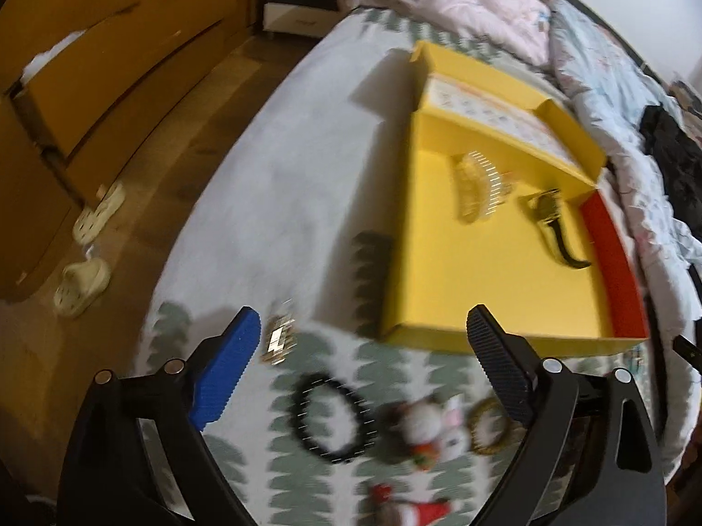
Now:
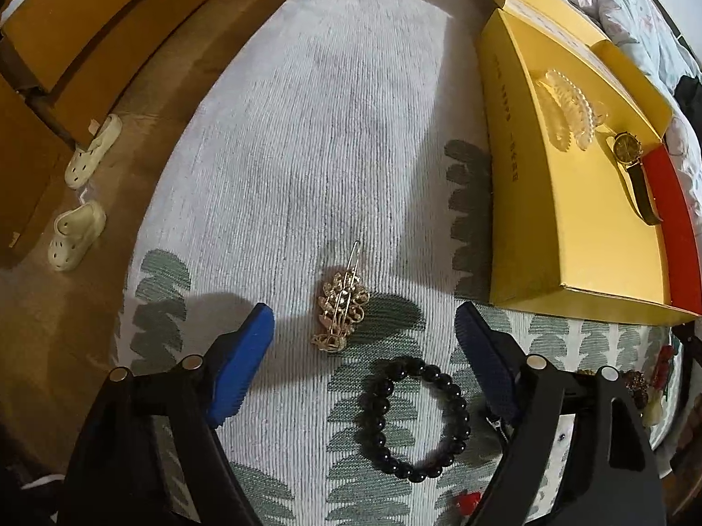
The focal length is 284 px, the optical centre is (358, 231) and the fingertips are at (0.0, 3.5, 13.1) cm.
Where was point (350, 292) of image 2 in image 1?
[286, 329]
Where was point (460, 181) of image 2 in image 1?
[367, 259]
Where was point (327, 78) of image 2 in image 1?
[279, 189]
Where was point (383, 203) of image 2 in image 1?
[309, 276]
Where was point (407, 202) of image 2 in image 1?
[324, 275]
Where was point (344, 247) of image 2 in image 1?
[283, 303]
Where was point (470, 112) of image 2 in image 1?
[381, 207]
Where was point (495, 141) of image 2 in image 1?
[396, 228]
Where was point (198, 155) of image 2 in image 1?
[196, 242]
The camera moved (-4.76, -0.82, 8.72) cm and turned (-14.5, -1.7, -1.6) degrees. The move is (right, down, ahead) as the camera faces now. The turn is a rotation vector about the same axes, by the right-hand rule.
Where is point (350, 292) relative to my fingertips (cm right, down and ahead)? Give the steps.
Same point in image 1: (286, 329)
Lens distortion: too large to triangulate
Depth by eye ≈ 13.2 cm
Right of the camera = (x − centre x) × depth / focal length = (350 − 358) × 13.2 / 284 = -0.4 cm
Down from the camera = (y − centre y) × depth / focal length = (292 − 231) × 13.2 / 284 = 2.8 cm
From the fingertips = (right, down, depth) − fingertips = (-0.4, 2.8, 13.2) − (0.0, 3.5, 13.1) = (-0.4, -0.7, 0.1) cm
Would the fingertips close on that exact spot? yes
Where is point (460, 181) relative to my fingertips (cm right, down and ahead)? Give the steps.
Same point in image 1: (367, 259)
Lens distortion: too large to triangulate
Depth by eye ≈ 16.0 cm
Right of the camera ≈ 6.1 cm
Down from the camera ≈ -3.0 cm
From the fingertips = (right, down, depth) − fingertips = (6.1, -3.0, 16.0) − (0.0, 3.5, 13.1) = (6.1, -6.5, 2.9) cm
Would the fingertips close on that exact spot? no
